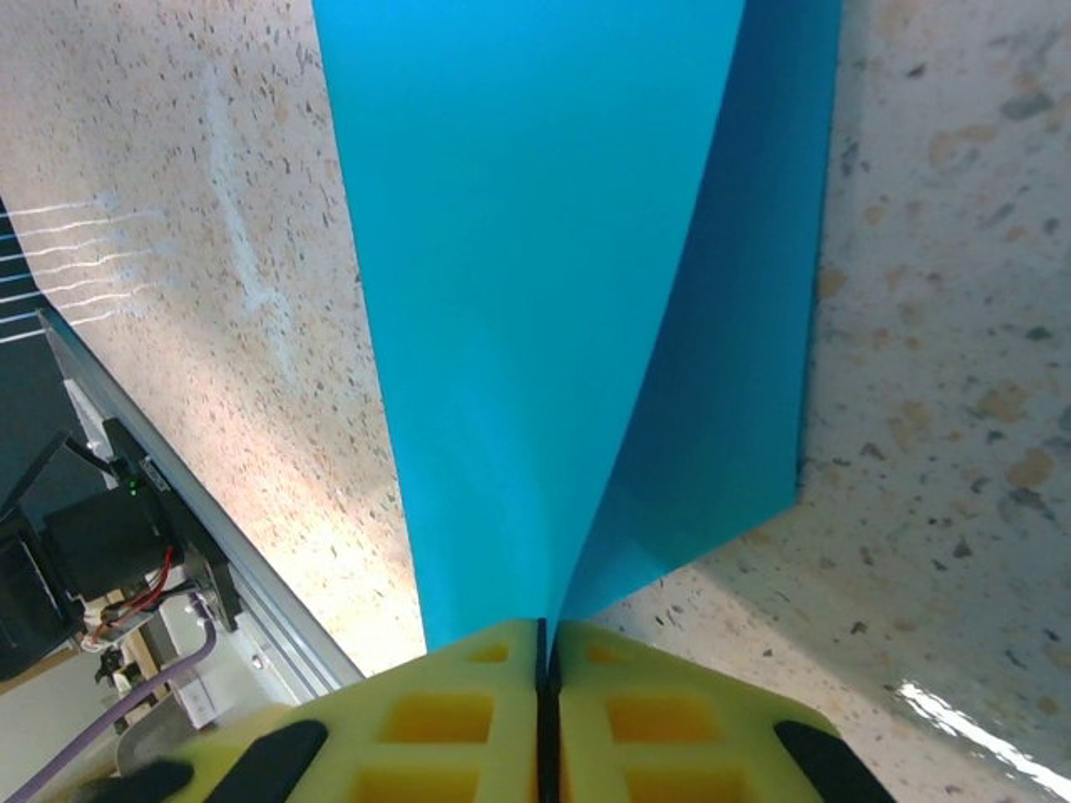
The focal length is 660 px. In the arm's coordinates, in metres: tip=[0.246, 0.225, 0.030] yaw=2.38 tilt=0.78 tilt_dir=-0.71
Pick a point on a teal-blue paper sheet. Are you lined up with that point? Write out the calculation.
Teal-blue paper sheet: pixel (586, 179)
Spot straight below the gripper: (624, 588)
Error right in the image ≈ -0.012 m
Error up in the image ≈ 0.060 m
Image right, in the arm's axes = (cos(yaw), sin(yaw)) = (cos(2.38), sin(2.38)) = (-0.724, 0.690)
Image up, in the arm's axes = (-sin(yaw), cos(yaw)) = (-0.690, -0.724)
Move = error right × image right + error up × image up = -0.012 × (-0.724, 0.690) + 0.060 × (-0.690, -0.724) = (-0.033, -0.052) m
Goal = tip + move = (0.246, 0.225) + (-0.033, -0.052) = (0.213, 0.173) m
Distance to move = √((-0.033)² + (-0.052)²) = 0.062 m
Lined up (within 0.02 m)? 0.062 ≥ 0.02, so no
